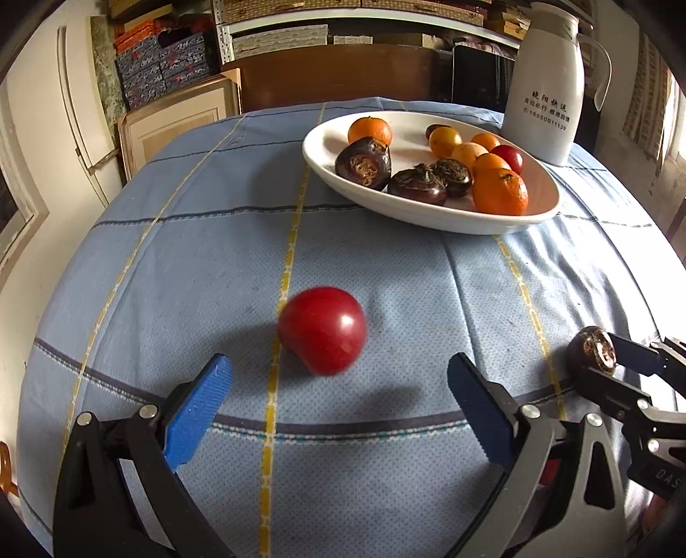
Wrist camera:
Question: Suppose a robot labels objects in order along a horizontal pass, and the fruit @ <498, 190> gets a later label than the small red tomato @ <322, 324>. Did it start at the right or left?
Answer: Left.

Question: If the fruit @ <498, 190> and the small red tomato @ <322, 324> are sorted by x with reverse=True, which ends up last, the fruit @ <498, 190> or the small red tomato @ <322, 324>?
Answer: The small red tomato.

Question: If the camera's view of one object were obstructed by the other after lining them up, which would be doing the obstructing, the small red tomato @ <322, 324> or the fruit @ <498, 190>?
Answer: The small red tomato.

